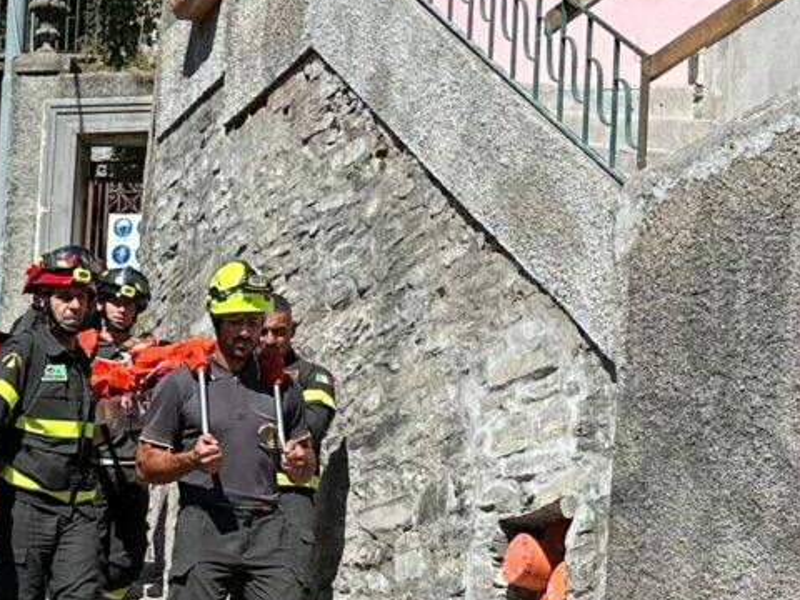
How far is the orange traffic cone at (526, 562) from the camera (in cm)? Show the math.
Endpoints: (526, 532), (526, 590)
Real span ≈ 19.9 cm
Apparent span = 590 − 532 = 58 px
Focal length ≈ 2480 px
Distance = focal length × real span ÷ apparent span = 2480 × 19.9 ÷ 58 = 850.9 cm
